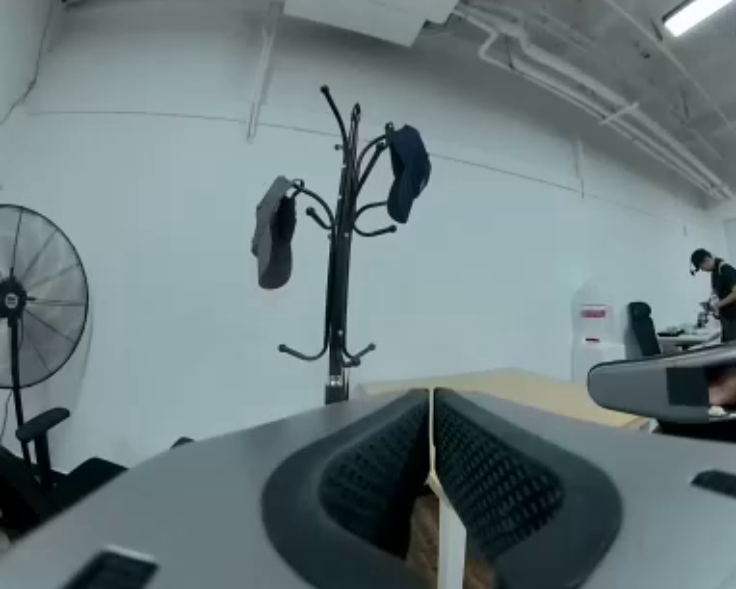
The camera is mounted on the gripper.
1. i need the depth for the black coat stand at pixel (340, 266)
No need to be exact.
The camera sees the black coat stand at pixel (340, 266) at a depth of 77 cm.
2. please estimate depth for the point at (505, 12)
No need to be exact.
The point at (505, 12) is at a depth of 128 cm.
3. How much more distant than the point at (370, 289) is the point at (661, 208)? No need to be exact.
Along the optical axis, the point at (661, 208) is offset behind the point at (370, 289) by 86 cm.
